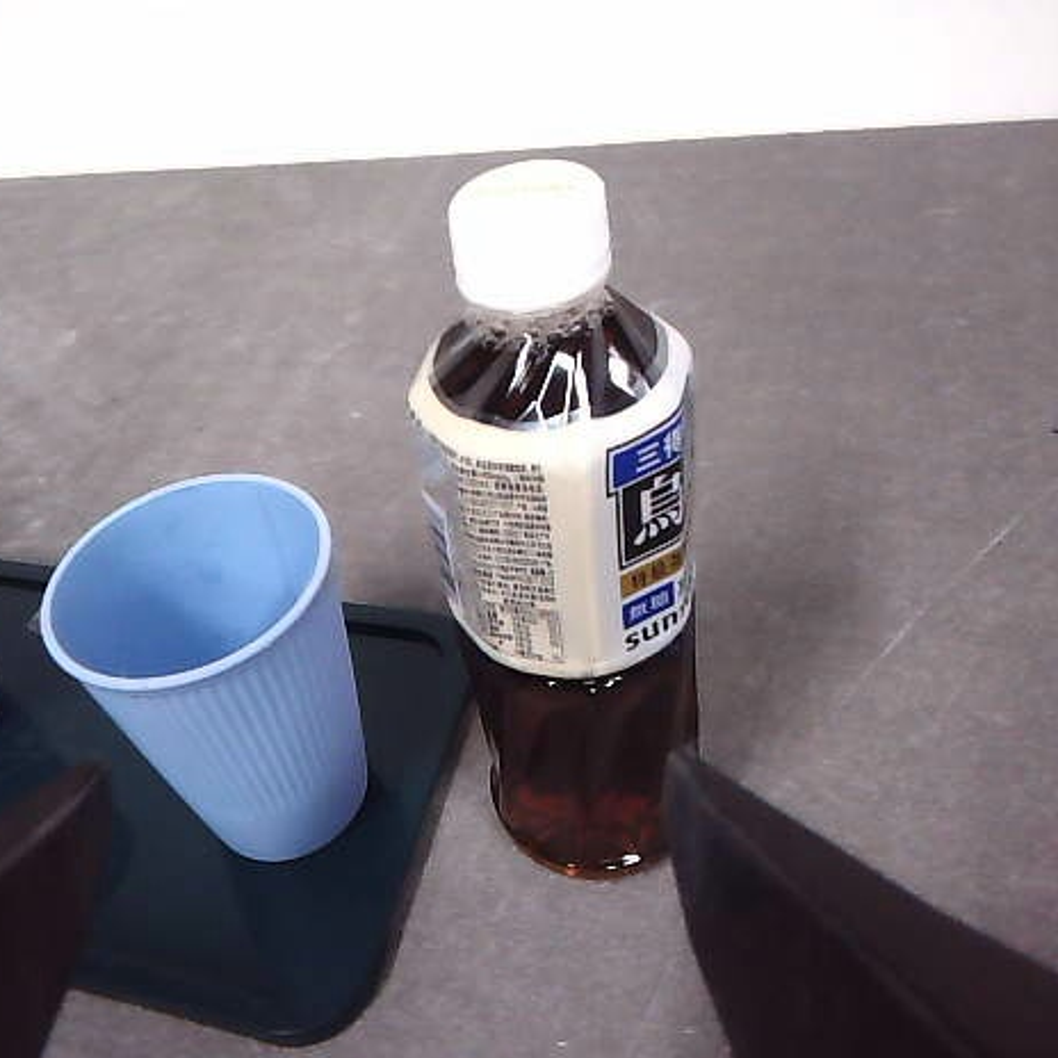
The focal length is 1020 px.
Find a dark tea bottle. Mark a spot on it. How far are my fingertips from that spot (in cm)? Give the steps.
Where the fingertips would meet: at (393, 790), depth ≈ 12.3 cm
Dark tea bottle: at (562, 536), depth ≈ 21.5 cm
Forward = object depth − fingertip depth = 21.5 − 12.3 = 9.2 cm
Right of the fingertips ≈ 3.6 cm
Down from the fingertips ≈ -3.1 cm
Straight-line distance = √(forward² + right² + down²) = √(9.2² + 3.6² + (-3.1)²) = 10.4 cm
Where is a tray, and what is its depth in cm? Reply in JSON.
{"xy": [233, 936], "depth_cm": 31.5}
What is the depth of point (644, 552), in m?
0.223
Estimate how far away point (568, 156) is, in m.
0.659
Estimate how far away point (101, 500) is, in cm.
49.3
